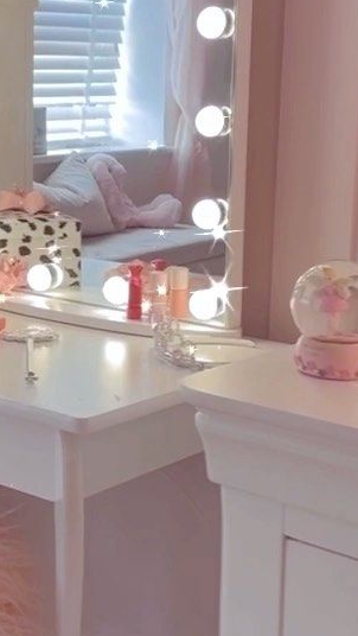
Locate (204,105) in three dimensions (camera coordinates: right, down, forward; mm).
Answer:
(38, -321, 1718)

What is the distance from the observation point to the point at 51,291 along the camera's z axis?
1934mm

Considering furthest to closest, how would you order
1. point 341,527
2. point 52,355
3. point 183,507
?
point 183,507 > point 52,355 > point 341,527

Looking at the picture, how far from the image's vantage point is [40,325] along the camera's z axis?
5.96 ft

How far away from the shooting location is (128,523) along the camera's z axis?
2054 mm

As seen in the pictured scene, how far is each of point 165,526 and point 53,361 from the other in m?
0.52

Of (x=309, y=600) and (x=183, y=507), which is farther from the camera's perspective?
(x=183, y=507)

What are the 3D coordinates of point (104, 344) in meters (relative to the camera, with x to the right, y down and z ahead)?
(-0.11, 0.04, 1.72)

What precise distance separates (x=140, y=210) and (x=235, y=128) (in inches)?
8.6

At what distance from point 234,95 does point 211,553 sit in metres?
0.77

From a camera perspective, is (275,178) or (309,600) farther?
(275,178)

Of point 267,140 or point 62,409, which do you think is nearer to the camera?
point 62,409

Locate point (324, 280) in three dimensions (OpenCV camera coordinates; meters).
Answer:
(0.17, -0.04, 1.34)

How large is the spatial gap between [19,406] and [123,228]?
0.55 meters

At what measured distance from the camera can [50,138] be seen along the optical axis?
1912mm

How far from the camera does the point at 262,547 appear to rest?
129 cm

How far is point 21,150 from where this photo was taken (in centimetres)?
197

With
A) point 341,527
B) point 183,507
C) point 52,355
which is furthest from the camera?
point 183,507

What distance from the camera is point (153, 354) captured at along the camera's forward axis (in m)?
1.66

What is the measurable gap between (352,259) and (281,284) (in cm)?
13

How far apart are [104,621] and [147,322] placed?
65 cm

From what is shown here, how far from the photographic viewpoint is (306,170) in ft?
5.65

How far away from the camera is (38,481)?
4.68ft
